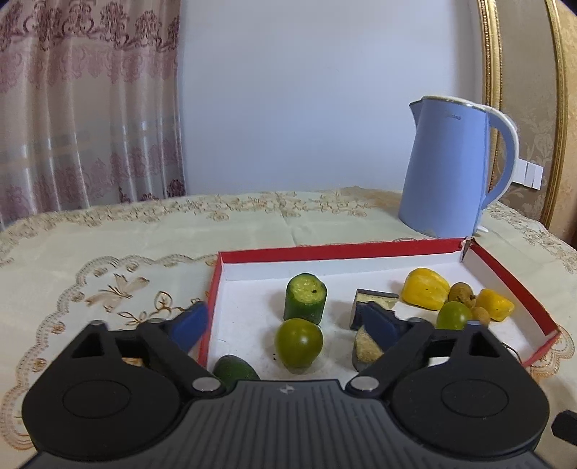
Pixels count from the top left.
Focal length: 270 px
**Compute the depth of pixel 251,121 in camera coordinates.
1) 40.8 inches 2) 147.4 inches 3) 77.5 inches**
1

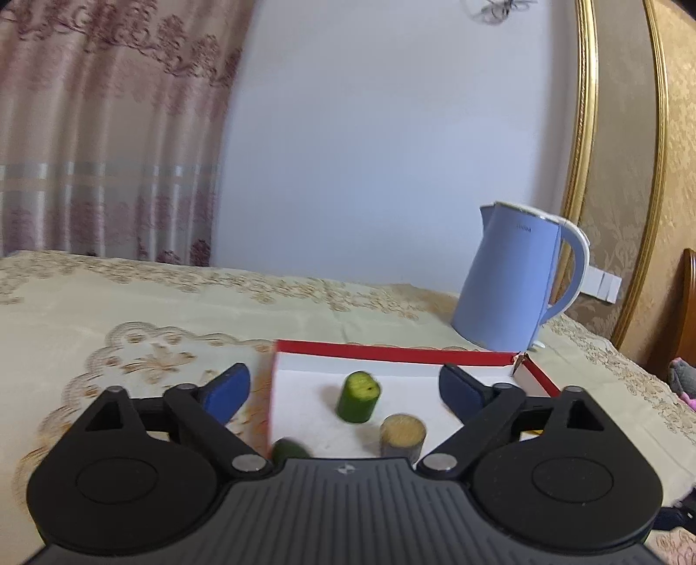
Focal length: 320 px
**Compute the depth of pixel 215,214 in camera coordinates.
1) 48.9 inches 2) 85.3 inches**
1

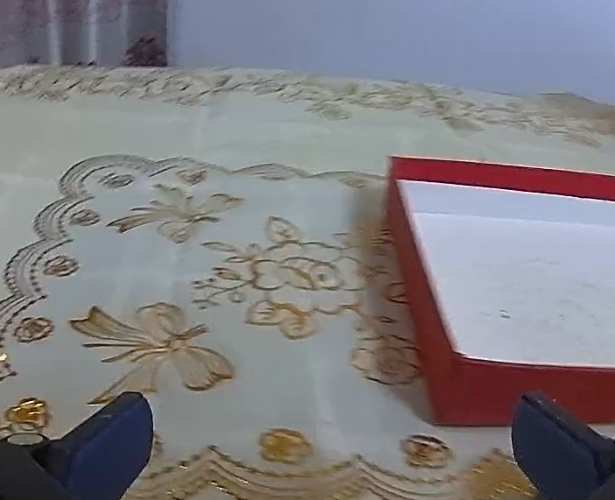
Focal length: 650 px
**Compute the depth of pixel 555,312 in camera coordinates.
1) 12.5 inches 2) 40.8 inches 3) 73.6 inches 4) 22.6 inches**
1

